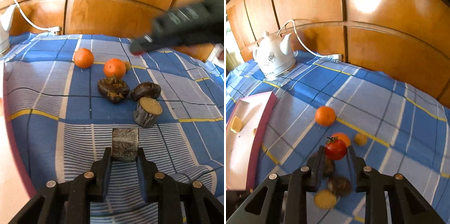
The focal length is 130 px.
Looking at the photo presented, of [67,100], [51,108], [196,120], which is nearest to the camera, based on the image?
[51,108]

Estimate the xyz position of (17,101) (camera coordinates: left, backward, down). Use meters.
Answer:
(0.129, -0.134, -0.016)

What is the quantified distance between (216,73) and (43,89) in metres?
0.725

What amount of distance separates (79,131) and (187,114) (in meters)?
0.190

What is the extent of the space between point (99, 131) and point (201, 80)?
36.1 cm

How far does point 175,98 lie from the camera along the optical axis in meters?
0.226

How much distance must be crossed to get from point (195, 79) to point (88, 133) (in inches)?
14.21

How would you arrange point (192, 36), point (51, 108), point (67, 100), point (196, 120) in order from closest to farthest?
point (192, 36) → point (51, 108) → point (67, 100) → point (196, 120)

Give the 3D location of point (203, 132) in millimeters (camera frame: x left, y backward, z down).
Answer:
(-161, -177, 35)

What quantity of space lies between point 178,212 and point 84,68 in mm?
248

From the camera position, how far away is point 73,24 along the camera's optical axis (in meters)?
0.360

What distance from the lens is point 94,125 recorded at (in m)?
0.152

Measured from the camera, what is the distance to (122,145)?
4.03 inches

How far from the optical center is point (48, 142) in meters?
0.108

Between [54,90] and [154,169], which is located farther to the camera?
[54,90]

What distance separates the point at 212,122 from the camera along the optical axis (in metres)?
0.202

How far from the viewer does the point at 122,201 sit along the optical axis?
0.089 meters

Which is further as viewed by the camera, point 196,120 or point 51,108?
point 196,120

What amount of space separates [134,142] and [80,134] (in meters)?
0.066

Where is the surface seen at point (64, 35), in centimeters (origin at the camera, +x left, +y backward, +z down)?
(16.6, -34.8, -26.2)

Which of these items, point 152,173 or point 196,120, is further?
point 196,120

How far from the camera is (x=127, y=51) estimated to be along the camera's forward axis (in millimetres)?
325

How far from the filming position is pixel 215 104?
0.851 ft
